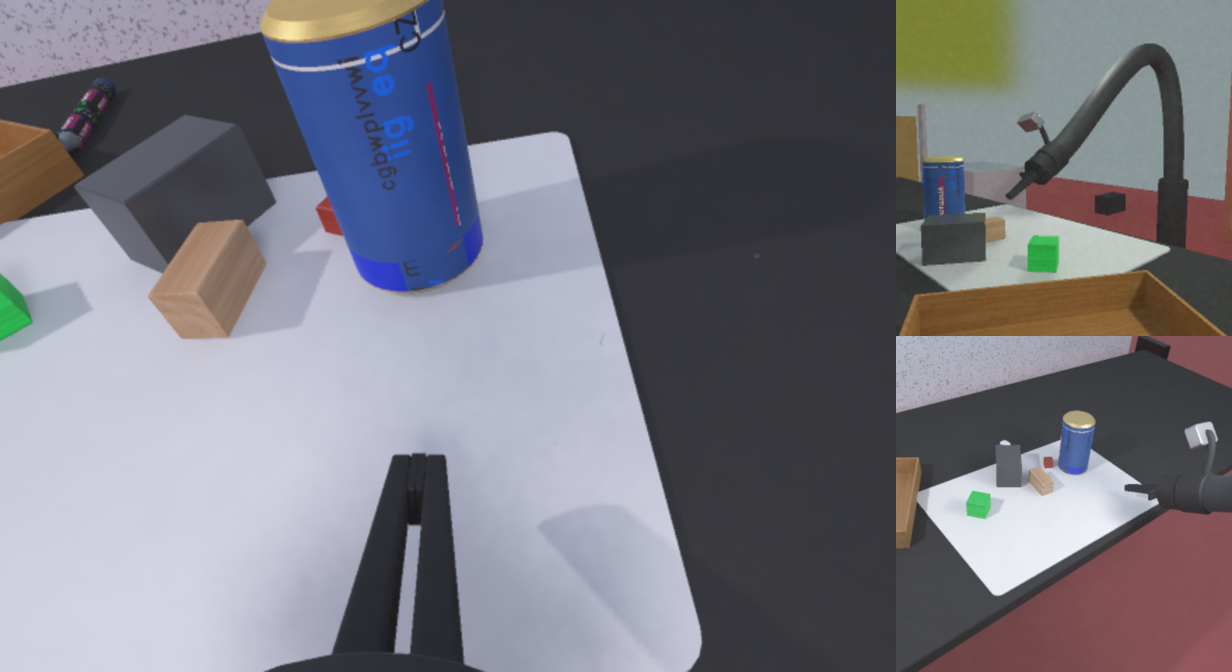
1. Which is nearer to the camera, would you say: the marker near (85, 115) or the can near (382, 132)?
can
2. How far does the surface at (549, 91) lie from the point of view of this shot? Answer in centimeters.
38.3
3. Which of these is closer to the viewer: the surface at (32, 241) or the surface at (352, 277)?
surface at (352, 277)
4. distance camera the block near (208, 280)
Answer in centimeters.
25.5
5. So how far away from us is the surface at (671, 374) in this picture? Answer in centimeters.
21.2
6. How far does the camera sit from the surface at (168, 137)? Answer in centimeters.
31.3
